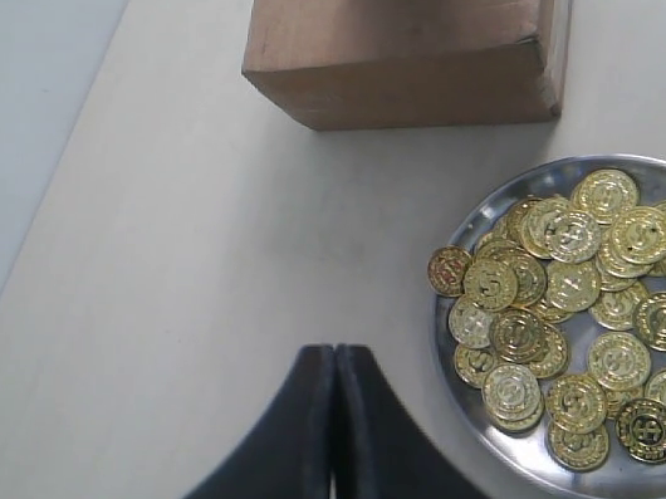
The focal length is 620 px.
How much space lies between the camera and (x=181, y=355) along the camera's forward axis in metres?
0.522

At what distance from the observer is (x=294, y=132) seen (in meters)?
0.517

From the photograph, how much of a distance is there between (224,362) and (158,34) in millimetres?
346

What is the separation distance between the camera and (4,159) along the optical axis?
0.606 meters

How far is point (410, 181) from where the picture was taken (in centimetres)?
45.6

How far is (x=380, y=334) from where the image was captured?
1.449 feet

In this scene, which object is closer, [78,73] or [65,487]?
[65,487]

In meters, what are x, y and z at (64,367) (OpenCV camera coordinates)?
(-0.249, 0.109, 0.585)

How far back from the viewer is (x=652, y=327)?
36.1cm

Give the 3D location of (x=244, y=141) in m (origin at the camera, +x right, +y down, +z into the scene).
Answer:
(-0.078, -0.095, 0.541)

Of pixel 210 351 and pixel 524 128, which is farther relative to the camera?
pixel 210 351

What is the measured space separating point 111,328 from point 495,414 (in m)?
0.353

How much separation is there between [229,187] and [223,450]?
0.704 ft

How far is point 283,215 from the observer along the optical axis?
0.504 meters

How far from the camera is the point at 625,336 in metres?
0.368

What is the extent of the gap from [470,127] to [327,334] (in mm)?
184

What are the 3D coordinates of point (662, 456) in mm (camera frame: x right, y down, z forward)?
(179, 112, 343)

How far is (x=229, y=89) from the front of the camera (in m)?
0.563

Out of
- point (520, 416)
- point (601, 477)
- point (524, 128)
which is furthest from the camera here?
point (524, 128)

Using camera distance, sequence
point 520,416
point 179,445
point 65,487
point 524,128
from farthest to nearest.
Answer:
1. point 65,487
2. point 179,445
3. point 524,128
4. point 520,416

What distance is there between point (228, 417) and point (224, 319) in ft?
0.251

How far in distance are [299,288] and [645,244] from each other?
241mm

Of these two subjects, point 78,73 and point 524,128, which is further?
point 78,73
